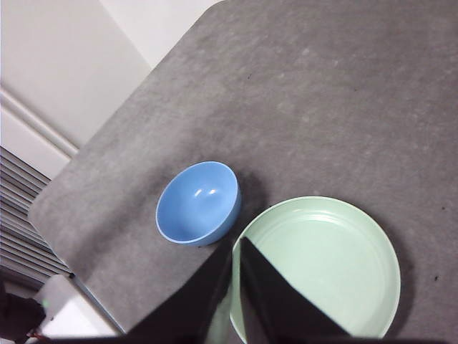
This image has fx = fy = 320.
**how far the green plate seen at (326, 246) from gripper fingers**
The green plate is 30.5 centimetres away.

**Which way should I jog the tool to line it up with the blue bowl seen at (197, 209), left or right?**
Left!

**How far forward, along the gripper's axis, is the blue bowl from the tips of the jaws?**
About 35.2 centimetres.

